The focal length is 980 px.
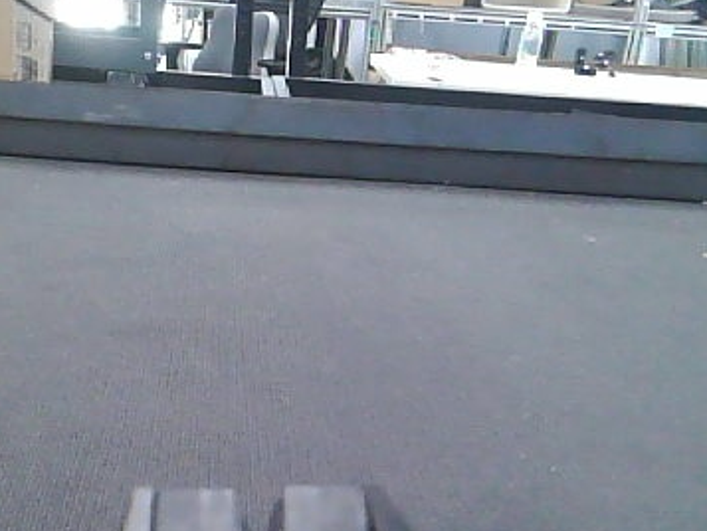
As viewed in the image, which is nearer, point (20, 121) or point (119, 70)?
point (20, 121)

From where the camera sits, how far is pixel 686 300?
74.4 centimetres

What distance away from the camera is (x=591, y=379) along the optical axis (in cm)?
58.3

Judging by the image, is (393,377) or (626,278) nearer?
(393,377)

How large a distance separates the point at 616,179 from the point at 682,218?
106mm

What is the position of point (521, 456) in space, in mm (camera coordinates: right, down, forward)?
(80, 92, 484)

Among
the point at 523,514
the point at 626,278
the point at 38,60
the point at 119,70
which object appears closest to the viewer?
the point at 523,514

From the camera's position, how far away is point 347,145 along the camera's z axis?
39.27 inches

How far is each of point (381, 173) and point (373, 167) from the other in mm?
10

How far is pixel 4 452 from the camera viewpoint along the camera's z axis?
42.5 cm

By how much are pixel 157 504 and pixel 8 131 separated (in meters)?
0.90

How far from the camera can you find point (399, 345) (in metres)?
0.60

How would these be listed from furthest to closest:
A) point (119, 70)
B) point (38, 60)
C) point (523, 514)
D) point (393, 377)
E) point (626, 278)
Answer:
point (119, 70) > point (38, 60) > point (626, 278) > point (393, 377) > point (523, 514)

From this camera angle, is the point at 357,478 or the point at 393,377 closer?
the point at 357,478

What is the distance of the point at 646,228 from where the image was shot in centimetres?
92.3

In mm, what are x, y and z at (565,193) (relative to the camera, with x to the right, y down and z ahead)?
(213, -73, 1030)

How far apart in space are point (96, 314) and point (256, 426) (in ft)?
0.54

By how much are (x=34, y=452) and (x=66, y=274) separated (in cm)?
24.4

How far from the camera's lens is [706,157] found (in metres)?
1.06

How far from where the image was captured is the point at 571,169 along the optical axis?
1.04 meters

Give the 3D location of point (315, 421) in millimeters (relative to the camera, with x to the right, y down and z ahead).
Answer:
(-19, 78, 494)

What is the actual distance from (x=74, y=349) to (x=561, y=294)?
1.180 ft

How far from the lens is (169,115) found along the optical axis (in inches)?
37.65
